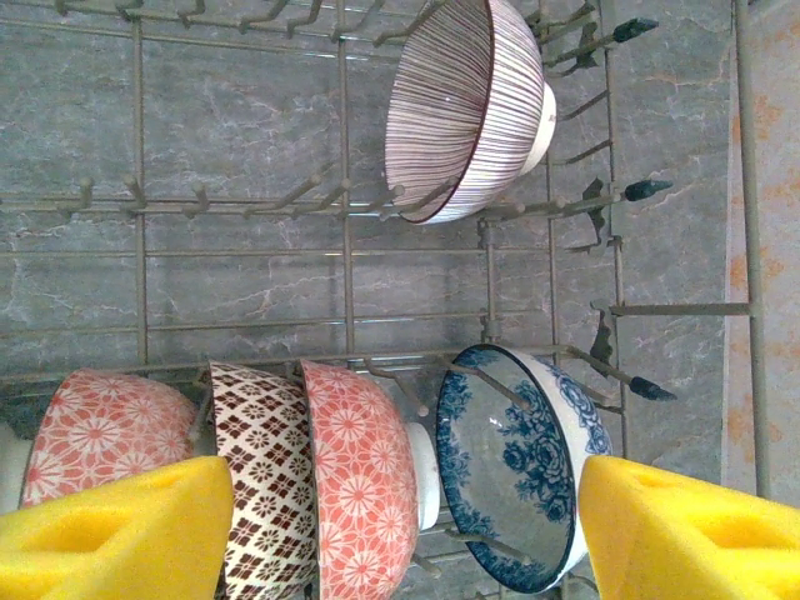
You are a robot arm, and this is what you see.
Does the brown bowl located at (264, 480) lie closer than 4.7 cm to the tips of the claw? No.
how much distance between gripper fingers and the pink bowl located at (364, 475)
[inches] 3.7 in.
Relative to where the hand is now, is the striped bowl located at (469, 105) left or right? Right.
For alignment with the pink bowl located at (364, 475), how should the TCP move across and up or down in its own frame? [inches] 0.6 in to the left; 2.6 in down.
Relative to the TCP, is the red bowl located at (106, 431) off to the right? No.
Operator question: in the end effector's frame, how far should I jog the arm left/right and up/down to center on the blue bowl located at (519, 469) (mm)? 66 mm to the right; 143 mm down.
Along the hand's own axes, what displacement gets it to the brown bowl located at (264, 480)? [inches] 2.1 in to the left; 2.7 in down; 2.5 in forward.
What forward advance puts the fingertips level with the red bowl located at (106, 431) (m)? 0.058 m.
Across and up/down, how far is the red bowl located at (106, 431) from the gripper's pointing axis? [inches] 4.0 in to the left; 1.6 in down.
